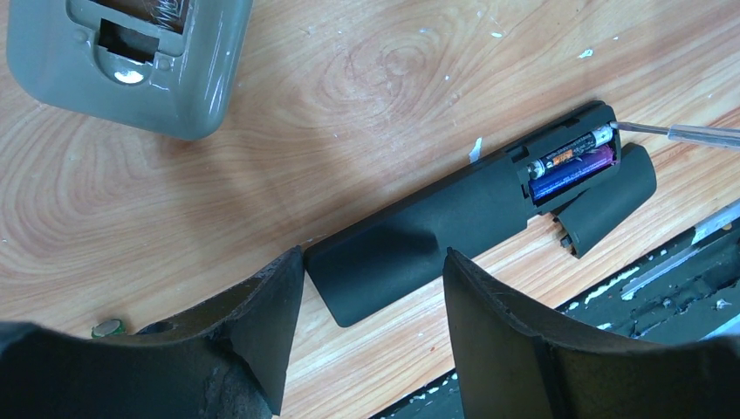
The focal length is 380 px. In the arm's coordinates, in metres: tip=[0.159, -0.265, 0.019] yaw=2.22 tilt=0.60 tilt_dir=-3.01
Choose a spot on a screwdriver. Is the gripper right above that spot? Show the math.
Screwdriver: at (717, 137)
Spot straight below the gripper: (371, 254)
Error right in the picture: about 0.117 m
Error up in the picture: about 0.049 m
Picture right, in the arm's axes = (cos(yaw), sin(yaw)) = (cos(2.22), sin(2.22)) = (-0.605, 0.797)
Picture up, in the arm's axes = (-sin(yaw), cos(yaw)) = (-0.797, -0.605)
Move = error right * picture right + error up * picture up = 0.117 * (-0.605, 0.797) + 0.049 * (-0.797, -0.605) = (-0.110, 0.064) m
Goal = tip + move = (0.159, -0.265) + (-0.110, 0.064) = (0.049, -0.201) m
Length of the move = sqrt((-0.110)^2 + 0.064^2) = 0.127 m
Lined up (within 0.02 m)? 0.127 >= 0.02, so no
